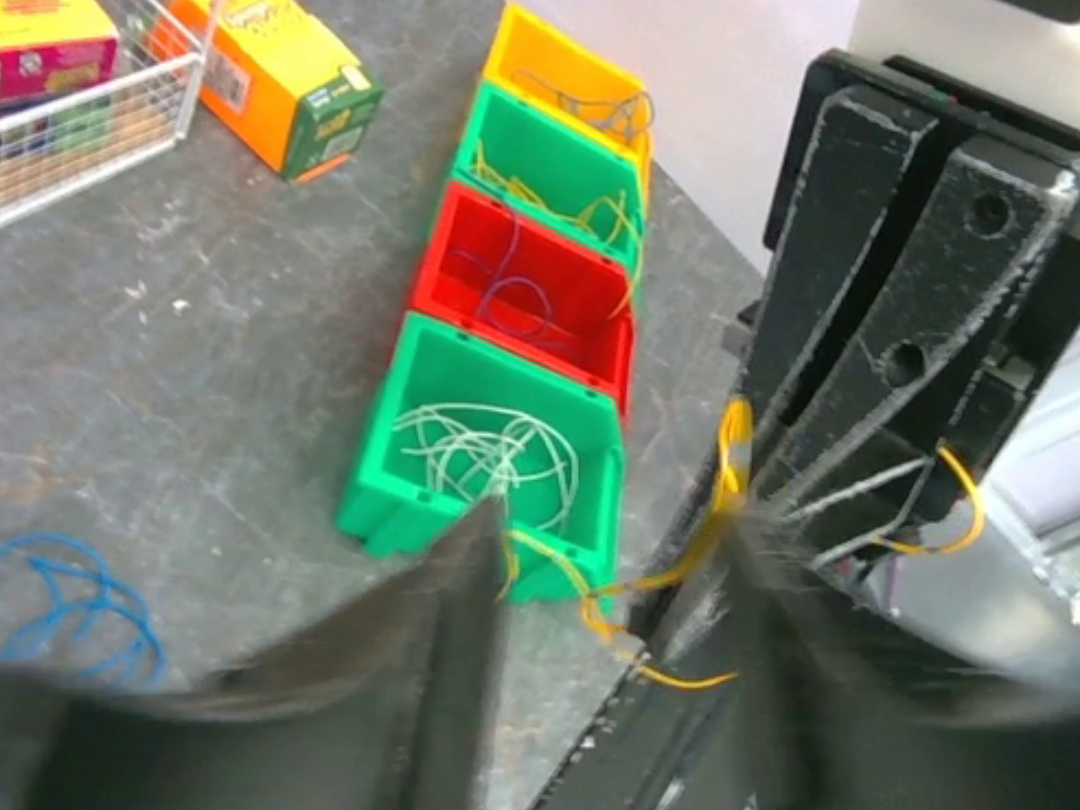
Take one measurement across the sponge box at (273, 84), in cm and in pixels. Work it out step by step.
Physical span: about 9.5 cm
Edge pixels: (233, 130), (324, 27)
Span in the image = sqrt((324 - 233)^2 + (130 - 27)^2) = 137 px
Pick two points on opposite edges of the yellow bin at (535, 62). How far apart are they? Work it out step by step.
Physical span: about 17.6 cm
Edge pixels: (497, 27), (652, 149)
Span in the image = sqrt((652 - 497)^2 + (149 - 27)^2) = 197 px
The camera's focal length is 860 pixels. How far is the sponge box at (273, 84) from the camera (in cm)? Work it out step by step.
Depth = focal length * physical span / span in the image = 860 * 9.5 / 137 = 59.6 cm
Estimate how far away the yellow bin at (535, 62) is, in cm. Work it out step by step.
Depth = focal length * physical span / span in the image = 860 * 17.6 / 197 = 76.8 cm
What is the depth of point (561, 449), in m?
0.580
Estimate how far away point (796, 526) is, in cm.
19.5
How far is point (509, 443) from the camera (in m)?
0.561
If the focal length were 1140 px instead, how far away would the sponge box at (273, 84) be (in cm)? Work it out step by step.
Depth = focal length * physical span / span in the image = 1140 * 9.5 / 137 = 79.1 cm
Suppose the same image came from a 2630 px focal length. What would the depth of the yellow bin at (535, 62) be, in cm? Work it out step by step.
Depth = focal length * physical span / span in the image = 2630 * 17.6 / 197 = 235.0 cm
